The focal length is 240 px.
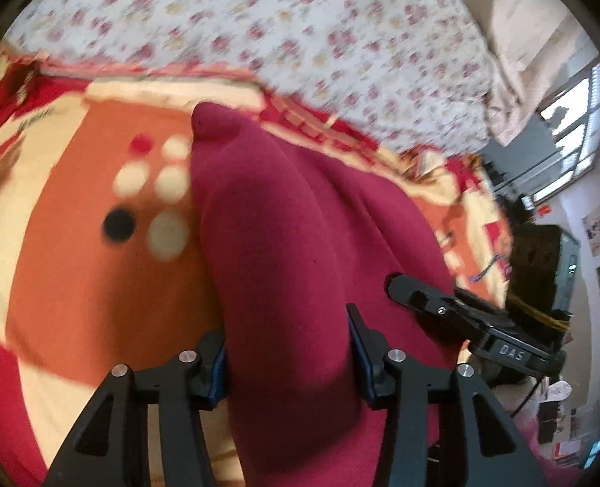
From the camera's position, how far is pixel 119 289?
121 millimetres

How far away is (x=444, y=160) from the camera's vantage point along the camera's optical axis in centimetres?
50.1

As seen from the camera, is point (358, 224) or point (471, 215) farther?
point (471, 215)

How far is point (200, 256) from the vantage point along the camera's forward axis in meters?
0.161

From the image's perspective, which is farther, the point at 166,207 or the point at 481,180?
the point at 481,180

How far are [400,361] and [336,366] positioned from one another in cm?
2.5

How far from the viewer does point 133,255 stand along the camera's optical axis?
0.136 meters

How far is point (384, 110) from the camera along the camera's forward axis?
0.428 m

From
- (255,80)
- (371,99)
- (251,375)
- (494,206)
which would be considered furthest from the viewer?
(494,206)

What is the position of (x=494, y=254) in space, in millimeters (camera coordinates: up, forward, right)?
(-23, 448, 474)

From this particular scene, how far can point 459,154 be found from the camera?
24.60 inches

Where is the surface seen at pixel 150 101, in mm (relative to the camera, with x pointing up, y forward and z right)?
(185, 228, -192)

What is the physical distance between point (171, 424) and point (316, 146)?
15.10 inches

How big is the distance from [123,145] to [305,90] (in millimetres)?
296

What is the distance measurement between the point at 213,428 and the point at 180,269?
10.8 centimetres

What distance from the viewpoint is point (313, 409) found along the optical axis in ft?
0.274

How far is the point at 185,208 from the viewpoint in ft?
0.571
